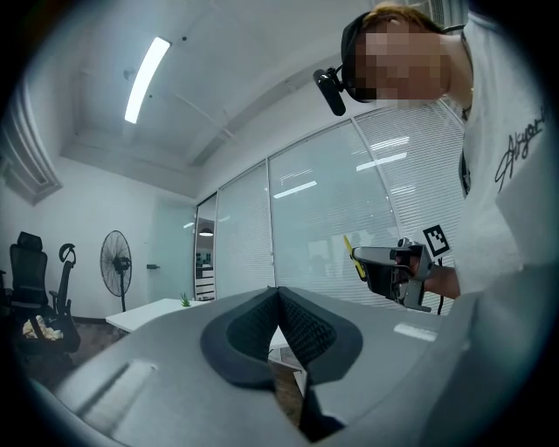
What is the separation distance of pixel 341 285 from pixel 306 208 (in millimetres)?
724

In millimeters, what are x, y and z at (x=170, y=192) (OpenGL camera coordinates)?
(-2207, 605, -2183)

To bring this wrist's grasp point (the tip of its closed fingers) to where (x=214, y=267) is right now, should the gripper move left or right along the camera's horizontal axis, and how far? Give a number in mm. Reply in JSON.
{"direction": "left", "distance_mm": 1013}

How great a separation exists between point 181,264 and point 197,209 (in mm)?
1210

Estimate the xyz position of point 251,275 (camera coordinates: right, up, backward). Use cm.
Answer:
(-32.8, -60.0, -141.1)

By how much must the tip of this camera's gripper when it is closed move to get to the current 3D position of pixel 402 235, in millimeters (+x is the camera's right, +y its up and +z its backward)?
(857, -38, -629)

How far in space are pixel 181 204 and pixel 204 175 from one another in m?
0.86

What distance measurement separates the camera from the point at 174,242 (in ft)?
6.88

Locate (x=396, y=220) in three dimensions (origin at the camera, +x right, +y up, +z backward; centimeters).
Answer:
(84.2, 1.4, -78.0)

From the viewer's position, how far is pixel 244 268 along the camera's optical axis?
1481 mm

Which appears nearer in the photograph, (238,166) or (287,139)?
(287,139)

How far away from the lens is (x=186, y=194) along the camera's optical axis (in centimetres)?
252.7

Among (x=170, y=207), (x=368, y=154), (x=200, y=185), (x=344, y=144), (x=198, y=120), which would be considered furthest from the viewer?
(x=200, y=185)

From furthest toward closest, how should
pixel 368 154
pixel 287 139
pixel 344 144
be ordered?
pixel 287 139, pixel 344 144, pixel 368 154

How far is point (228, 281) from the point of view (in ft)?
5.27

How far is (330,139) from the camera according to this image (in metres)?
1.19

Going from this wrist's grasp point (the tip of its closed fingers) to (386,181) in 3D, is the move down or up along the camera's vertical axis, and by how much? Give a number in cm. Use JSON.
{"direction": "up", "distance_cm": 37.9}

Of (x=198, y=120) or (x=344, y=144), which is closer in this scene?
(x=344, y=144)

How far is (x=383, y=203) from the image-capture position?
848 millimetres

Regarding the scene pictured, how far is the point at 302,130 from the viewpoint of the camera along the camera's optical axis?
4.571ft

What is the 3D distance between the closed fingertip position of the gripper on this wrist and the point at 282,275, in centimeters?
118.3

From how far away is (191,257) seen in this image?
7.652 ft

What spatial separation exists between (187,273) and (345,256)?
2.73 metres

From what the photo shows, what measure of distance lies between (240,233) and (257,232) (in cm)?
29.0

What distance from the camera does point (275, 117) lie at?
1731 mm

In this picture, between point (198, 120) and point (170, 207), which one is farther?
point (170, 207)

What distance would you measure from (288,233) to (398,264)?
108.9 cm
